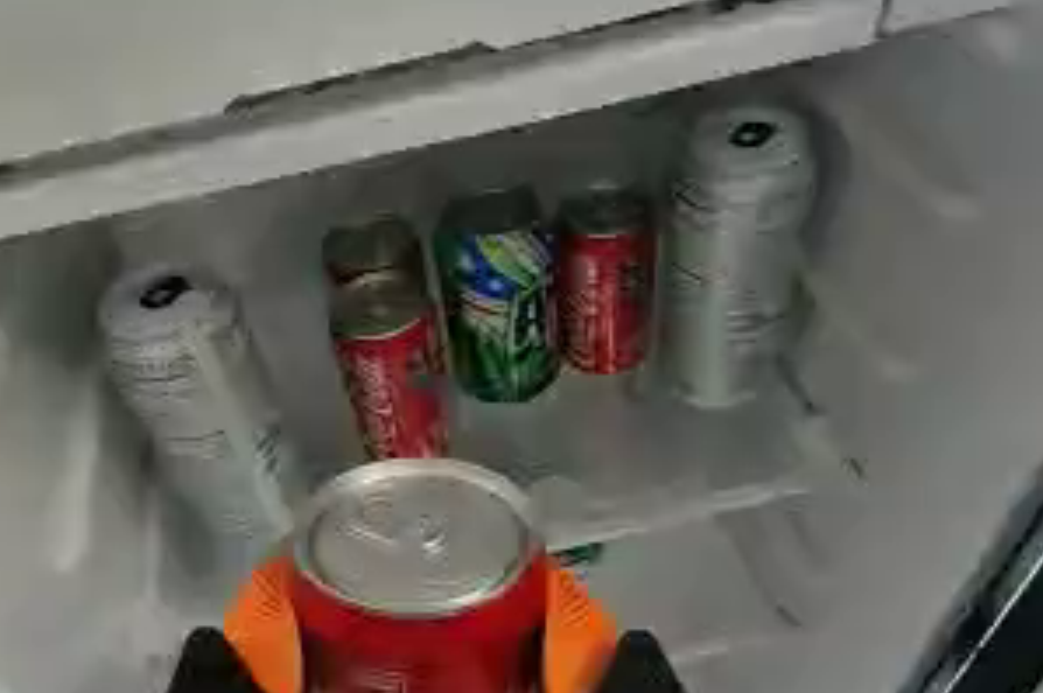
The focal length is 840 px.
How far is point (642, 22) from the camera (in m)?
0.267
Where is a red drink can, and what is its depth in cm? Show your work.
Pixel: (379, 316)
Edge pixels: (344, 376), (434, 359)
Size in the image = sqrt((434 - 344)**2 + (376 - 359)**2) = 92 px
Real size ~ 4.9 cm
Distance from the camera = focal length * real size / size in the image = 840 * 4.9 / 92 = 44.7 cm
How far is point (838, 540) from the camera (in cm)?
46.8
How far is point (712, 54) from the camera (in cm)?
26.9
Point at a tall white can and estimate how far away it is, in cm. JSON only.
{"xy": [747, 183], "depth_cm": 38.0}
